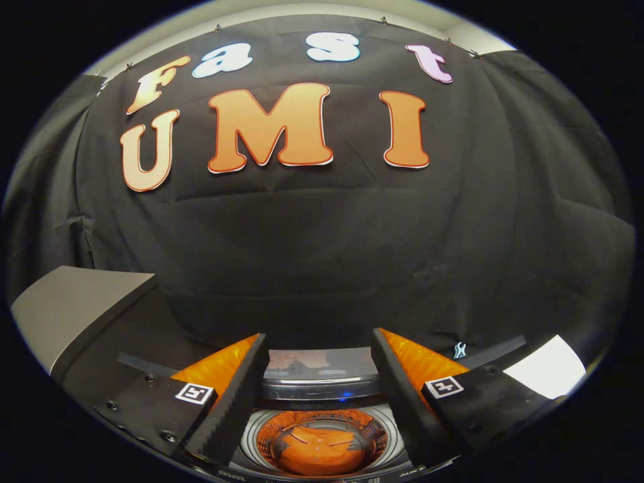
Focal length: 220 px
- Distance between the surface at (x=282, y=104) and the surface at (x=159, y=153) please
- 479 mm.
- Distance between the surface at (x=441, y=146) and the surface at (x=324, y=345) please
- 1012 mm.
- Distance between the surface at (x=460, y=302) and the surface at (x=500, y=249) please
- 353 mm.
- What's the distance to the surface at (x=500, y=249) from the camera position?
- 759 mm.
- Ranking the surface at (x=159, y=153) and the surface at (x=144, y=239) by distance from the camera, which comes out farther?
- The surface at (x=144, y=239).
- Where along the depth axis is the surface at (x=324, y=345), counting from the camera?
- 820 mm.
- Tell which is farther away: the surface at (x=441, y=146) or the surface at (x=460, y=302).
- The surface at (x=460, y=302).
